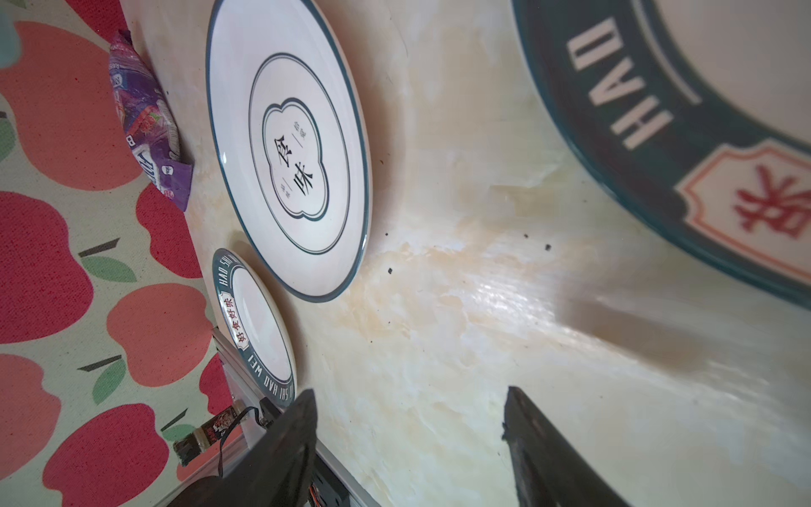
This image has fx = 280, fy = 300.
**The lettered plate near (674,85), left of the hand or right of it?
A. left
B. right**
B

**how far up or down should you move the gripper, in its own frame, to line up on the lettered plate near (674,85)?
A. 8.9 cm down
B. 8.9 cm up**
B

**how far do the fingers have to go forward to get to the lettered plate near (674,85)**
1.4 cm

